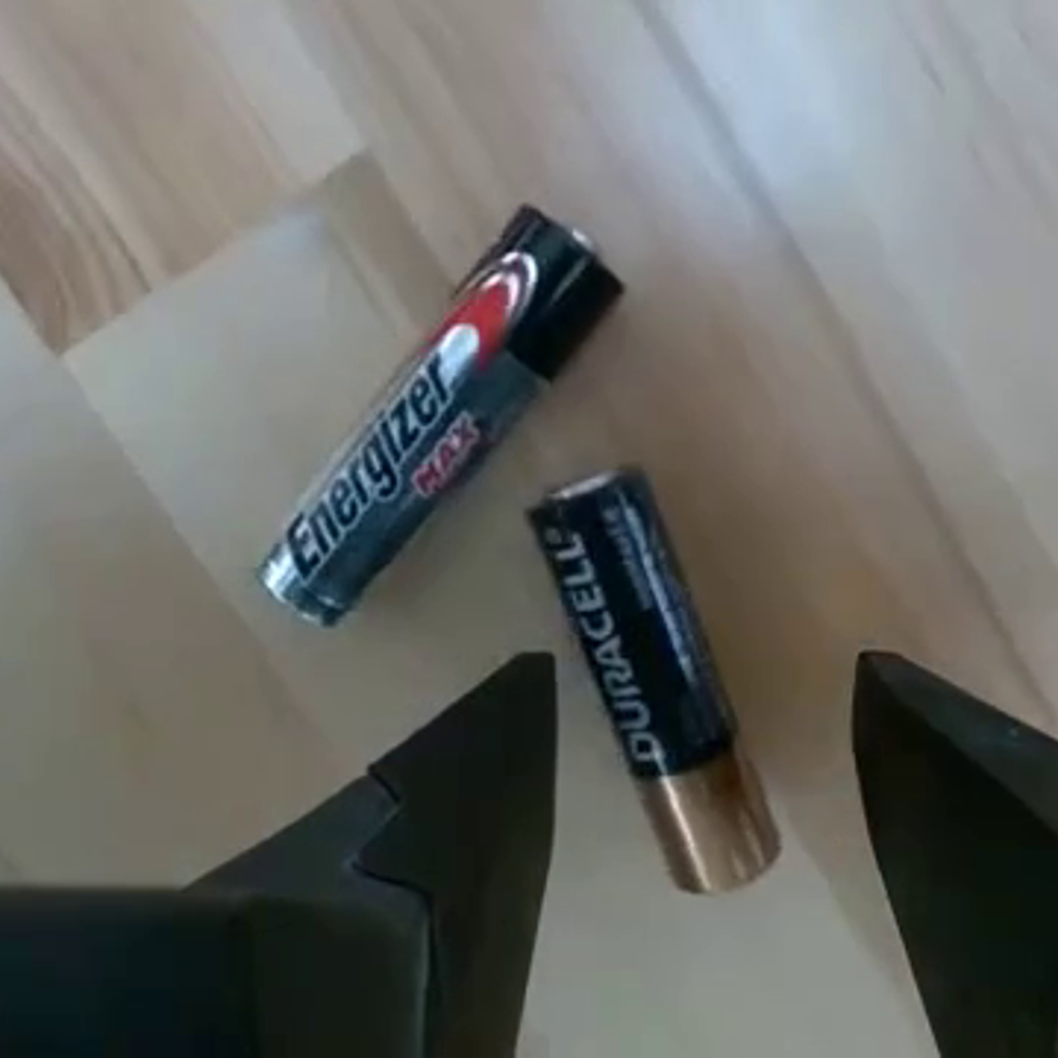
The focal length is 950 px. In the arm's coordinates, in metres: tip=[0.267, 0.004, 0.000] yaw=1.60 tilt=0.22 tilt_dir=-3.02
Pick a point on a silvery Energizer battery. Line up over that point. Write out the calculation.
Silvery Energizer battery: pixel (542, 289)
Where the gripper would land: (702, 696)
Offset right in the picture ≈ -0.017 m
Offset up in the picture ≈ 0.045 m
Picture right, in the arm's axes = (cos(yaw), sin(yaw)) = (cos(1.60), sin(1.60)) = (-0.029, 1.000)
Picture up, in the arm's axes = (-sin(yaw), cos(yaw)) = (-1.000, -0.029)
Move = offset right × picture right + offset up × picture up = -0.017 × (-0.029, 1.000) + 0.045 × (-1.000, -0.029) = (-0.045, -0.018) m
Goal = tip + move = (0.267, 0.004) + (-0.045, -0.018) = (0.222, -0.014) m
Distance to move = √((-0.045)² + (-0.018)²) = 0.048 m
Lined up before the move (within 0.02 m)? 0.048 ≥ 0.02, so no
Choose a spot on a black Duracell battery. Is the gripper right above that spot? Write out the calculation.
Black Duracell battery: pixel (601, 527)
Where the gripper would land: (702, 696)
Offset right in the picture ≈ -0.011 m
Offset up in the picture ≈ 0.020 m
Picture right, in the arm's axes = (cos(yaw), sin(yaw)) = (cos(1.60), sin(1.60)) = (-0.029, 1.000)
Picture up, in the arm's axes = (-sin(yaw), cos(yaw)) = (-1.000, -0.029)
Move = offset right × picture right + offset up × picture up = -0.011 × (-0.029, 1.000) + 0.020 × (-1.000, -0.029) = (-0.020, -0.012) m
Goal = tip + move = (0.267, 0.004) + (-0.020, -0.012) = (0.247, -0.008) m
Distance to move = √((-0.020)² + (-0.012)²) = 0.023 m
Lined up (within 0.02 m)? 0.023 ≥ 0.02, so no
